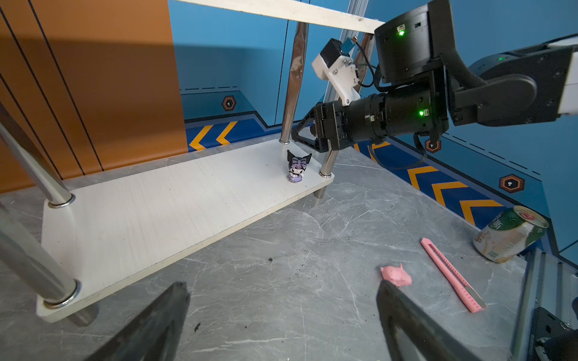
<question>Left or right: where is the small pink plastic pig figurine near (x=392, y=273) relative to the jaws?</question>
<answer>That's right.</answer>
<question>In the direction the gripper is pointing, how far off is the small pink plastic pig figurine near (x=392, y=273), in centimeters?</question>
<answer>Around 18.7 centimetres to go.</answer>
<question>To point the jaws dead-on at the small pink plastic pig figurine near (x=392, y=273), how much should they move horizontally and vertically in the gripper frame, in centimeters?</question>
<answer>Shift 20.1 centimetres to the right and 22.0 centimetres down.</answer>
